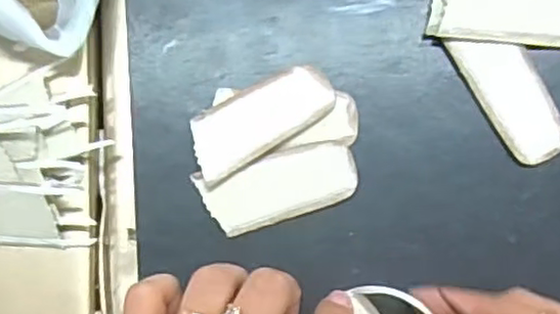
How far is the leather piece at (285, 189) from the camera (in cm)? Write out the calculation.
Opposite edges: (205, 207), (356, 167)
True span ≈ 7.2 cm
Apparent span = √((356 − 205)² + (207 − 167)²) = 156 px
Focal length ≈ 690 px
Distance = focal length × true span / apparent span = 690 × 7.2 / 156 = 31.8 cm
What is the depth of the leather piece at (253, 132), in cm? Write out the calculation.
Opposite edges: (195, 157), (329, 81)
True span ≈ 7.2 cm
Apparent span = √((329 − 195)² + (157 − 81)²) = 154 px
Distance = focal length × true span / apparent span = 690 × 7.2 / 154 = 32.3 cm
